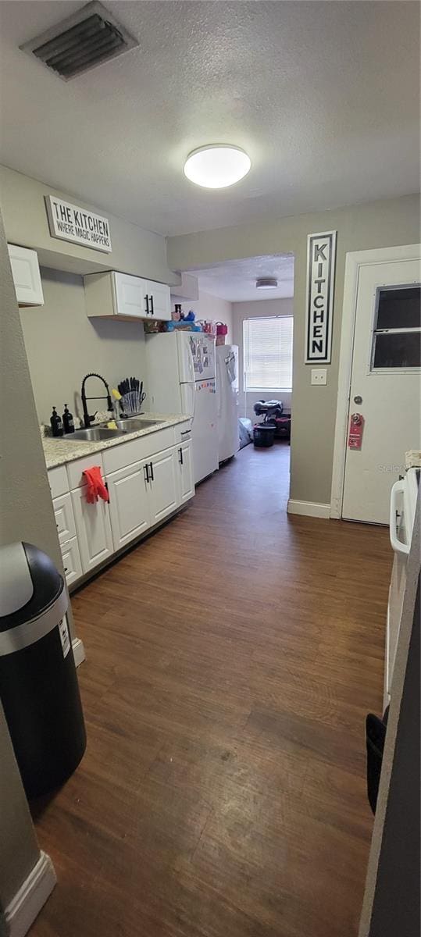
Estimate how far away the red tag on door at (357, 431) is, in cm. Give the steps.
Edge pixels: (357, 412), (353, 450)
Real span ≈ 30.7 cm
Apparent span = sqrt((357 - 353)^2 + (450 - 412)^2) = 38 px
Focal length ≈ 380 px
Depth = focal length * real span / apparent span = 380 * 30.7 / 38 = 307.0 cm
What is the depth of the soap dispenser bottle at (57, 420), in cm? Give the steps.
Edge pixels: (54, 406), (57, 437)
Real span ≈ 21.7 cm
Apparent span = sqrt((57 - 54)^2 + (437 - 406)^2) = 31 px
Depth = focal length * real span / apparent span = 380 * 21.7 / 31 = 266.0 cm
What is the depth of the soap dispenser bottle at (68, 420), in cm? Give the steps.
Edge pixels: (66, 404), (69, 433)
Real span ≈ 22.1 cm
Apparent span = sqrt((69 - 66)^2 + (433 - 404)^2) = 29 px
Depth = focal length * real span / apparent span = 380 * 22.1 / 29 = 289.6 cm
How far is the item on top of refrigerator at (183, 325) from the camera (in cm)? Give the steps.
Edge pixels: (165, 327), (201, 327)
Real span ≈ 35.9 cm
Apparent span = 201 - 165 = 36 px
Depth = focal length * real span / apparent span = 380 * 35.9 / 36 = 378.9 cm
